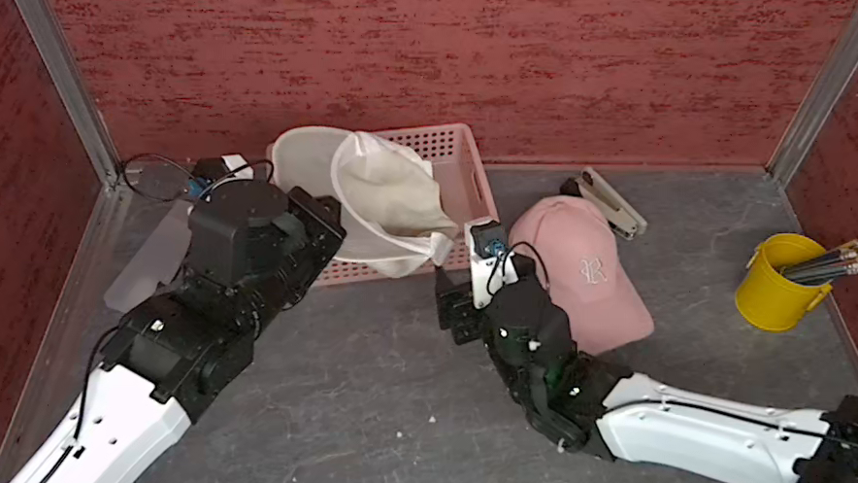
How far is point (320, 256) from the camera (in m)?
0.63
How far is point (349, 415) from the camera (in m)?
0.95
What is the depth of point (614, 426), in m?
0.60
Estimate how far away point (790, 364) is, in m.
1.01
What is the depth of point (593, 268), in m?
1.00
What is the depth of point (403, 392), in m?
0.96
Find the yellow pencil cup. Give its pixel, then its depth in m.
(768, 299), 0.971 m
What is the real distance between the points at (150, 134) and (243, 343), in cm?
82.8
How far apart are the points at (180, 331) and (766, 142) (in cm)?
109.9
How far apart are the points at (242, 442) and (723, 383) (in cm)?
66.1
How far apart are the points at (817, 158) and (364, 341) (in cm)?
81.2
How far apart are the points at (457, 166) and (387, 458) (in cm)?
52.2
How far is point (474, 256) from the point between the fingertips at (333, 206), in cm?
15.4
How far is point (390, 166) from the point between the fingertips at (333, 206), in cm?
15.9
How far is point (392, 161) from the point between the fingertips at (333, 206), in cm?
16.3
